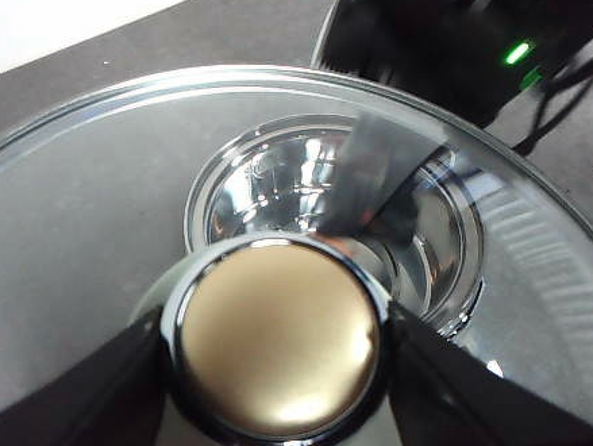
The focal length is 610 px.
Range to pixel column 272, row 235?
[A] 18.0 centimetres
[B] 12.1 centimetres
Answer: B
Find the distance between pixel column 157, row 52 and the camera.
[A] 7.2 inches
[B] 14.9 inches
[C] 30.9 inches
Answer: C
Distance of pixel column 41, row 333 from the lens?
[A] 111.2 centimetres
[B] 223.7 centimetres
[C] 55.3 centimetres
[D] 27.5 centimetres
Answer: C
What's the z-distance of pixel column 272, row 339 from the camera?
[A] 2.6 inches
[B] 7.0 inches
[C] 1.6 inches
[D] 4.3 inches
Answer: D
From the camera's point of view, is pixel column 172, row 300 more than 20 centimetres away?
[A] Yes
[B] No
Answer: B
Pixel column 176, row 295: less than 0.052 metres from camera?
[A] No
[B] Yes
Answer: A
